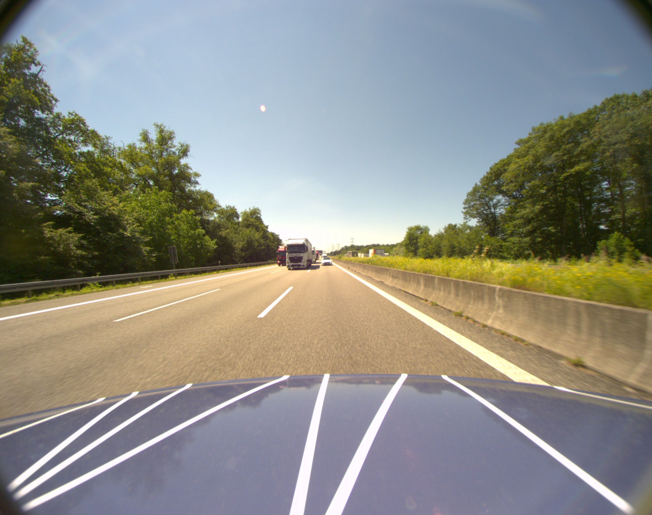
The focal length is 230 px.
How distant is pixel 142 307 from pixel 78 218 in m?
20.8

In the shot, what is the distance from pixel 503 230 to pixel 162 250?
3750 inches

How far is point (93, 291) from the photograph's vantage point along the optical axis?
14.5m

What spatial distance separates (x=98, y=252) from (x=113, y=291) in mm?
8799

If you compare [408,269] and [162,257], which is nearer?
[408,269]

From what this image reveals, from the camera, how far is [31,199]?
1553 cm

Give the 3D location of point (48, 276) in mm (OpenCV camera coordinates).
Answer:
(-19166, 1133, 15768)

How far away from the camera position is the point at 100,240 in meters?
19.0

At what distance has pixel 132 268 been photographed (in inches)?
861

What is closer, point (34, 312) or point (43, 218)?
point (34, 312)

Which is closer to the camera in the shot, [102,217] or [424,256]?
[102,217]

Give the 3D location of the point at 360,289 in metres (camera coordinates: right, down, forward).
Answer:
(1.55, 1.41, 10.84)

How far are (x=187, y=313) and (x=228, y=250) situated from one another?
41611 mm

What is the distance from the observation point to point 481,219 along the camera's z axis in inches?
2974

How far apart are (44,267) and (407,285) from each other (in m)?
22.2

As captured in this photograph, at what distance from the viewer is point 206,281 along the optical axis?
1757 centimetres

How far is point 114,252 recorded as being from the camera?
2034cm

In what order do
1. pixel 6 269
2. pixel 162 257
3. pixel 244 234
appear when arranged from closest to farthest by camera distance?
1. pixel 6 269
2. pixel 162 257
3. pixel 244 234

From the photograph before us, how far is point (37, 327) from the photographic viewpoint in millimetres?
6183

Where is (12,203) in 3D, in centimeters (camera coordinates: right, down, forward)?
(-1960, -355, 1426)

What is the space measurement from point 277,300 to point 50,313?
7815 mm

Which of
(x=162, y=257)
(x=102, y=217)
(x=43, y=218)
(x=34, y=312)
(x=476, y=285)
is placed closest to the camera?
(x=476, y=285)

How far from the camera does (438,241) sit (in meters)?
55.9
